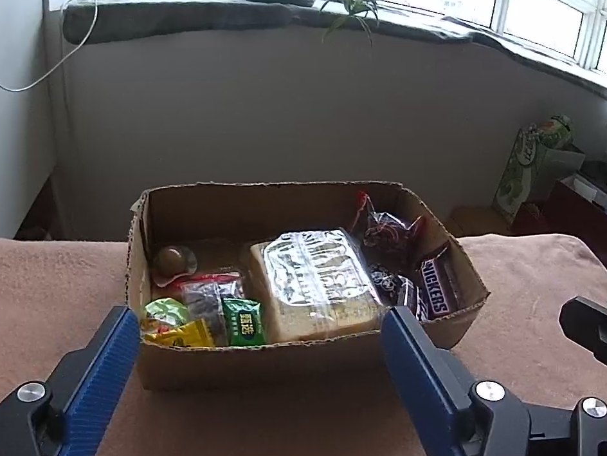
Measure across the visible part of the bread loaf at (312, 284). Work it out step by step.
Actual size ≈ 8.1 cm
Opposite edges: (262, 294), (367, 274)
Size in pixels = sqrt((367 - 262)^2 + (294 - 274)^2) = 107 px
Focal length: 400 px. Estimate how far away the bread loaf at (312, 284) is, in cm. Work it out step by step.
Depth = focal length * actual size / size in pixels = 400 * 8.1 / 107 = 30.3 cm
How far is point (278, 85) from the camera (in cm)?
73.8
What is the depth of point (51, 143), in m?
0.710
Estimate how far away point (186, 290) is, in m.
0.289
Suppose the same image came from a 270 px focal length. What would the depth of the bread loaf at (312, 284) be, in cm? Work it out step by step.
Depth = focal length * actual size / size in pixels = 270 * 8.1 / 107 = 20.4 cm
